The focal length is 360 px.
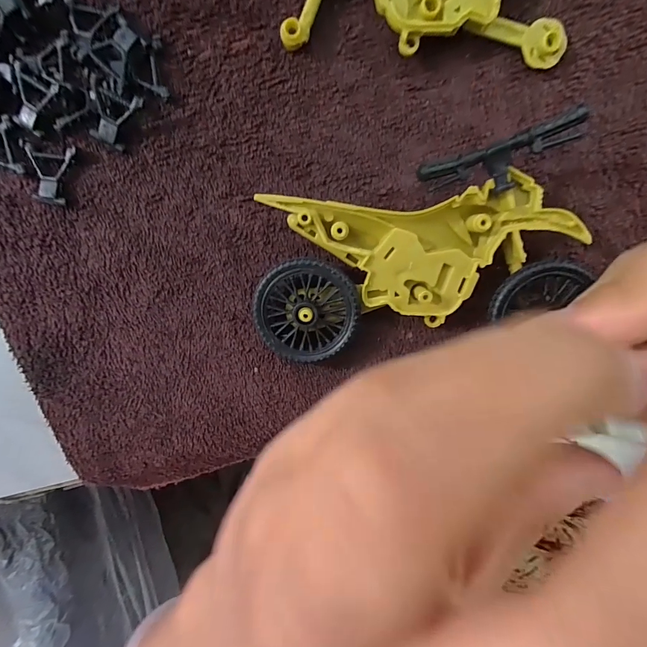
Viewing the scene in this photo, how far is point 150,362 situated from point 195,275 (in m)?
0.039

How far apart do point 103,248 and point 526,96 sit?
0.532 feet

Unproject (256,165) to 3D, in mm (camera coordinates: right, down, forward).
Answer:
(-24, -57, 132)

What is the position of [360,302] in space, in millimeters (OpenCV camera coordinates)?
(13, -8, 130)

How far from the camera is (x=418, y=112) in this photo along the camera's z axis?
12.9 centimetres

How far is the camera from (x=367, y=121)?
130mm

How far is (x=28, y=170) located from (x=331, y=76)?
0.368 feet

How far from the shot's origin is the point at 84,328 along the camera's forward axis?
140 millimetres

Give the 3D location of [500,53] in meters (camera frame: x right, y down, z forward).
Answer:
(0.061, -0.093, 0.126)

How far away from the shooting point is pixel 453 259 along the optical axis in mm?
128

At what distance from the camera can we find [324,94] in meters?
0.129

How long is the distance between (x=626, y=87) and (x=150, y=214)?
17.4cm

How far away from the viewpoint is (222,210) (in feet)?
0.442

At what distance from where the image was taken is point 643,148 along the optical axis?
0.129 meters

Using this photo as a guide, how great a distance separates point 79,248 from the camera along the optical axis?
136mm

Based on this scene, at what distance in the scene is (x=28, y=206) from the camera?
0.436 feet

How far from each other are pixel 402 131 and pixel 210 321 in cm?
10.0

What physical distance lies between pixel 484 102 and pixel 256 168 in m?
0.084
